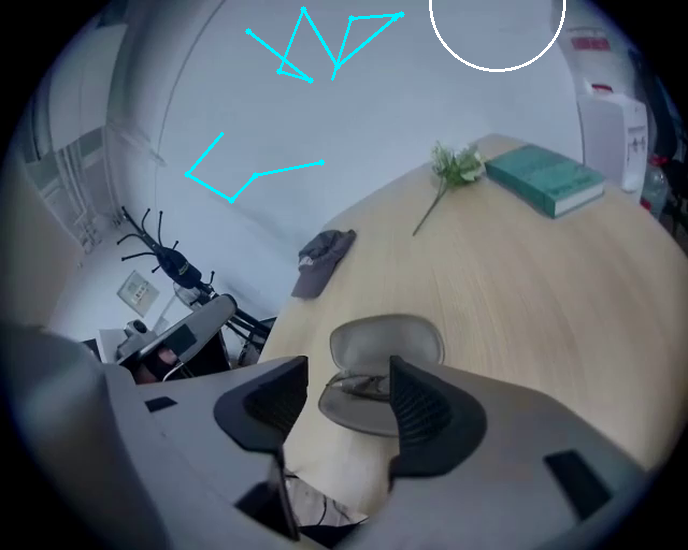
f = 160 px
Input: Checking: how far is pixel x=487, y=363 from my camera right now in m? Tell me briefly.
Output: The distance between the lens and pixel x=487, y=363 is 0.145 meters.
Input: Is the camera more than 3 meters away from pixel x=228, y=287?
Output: No.
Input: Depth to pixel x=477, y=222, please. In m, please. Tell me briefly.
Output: Along the camera's viewing axis, pixel x=477, y=222 is 0.279 meters out.
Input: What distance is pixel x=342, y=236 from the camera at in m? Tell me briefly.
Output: In camera coordinates, pixel x=342, y=236 has a depth of 0.577 meters.
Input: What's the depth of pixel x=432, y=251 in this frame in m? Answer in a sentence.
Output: Relative to the camera, pixel x=432, y=251 sits at a depth of 0.316 meters.
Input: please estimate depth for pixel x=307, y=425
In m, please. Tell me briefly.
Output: The picture puts pixel x=307, y=425 at a depth of 0.231 meters.
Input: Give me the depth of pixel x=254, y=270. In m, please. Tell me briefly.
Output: The distance between the lens and pixel x=254, y=270 is 1.693 meters.
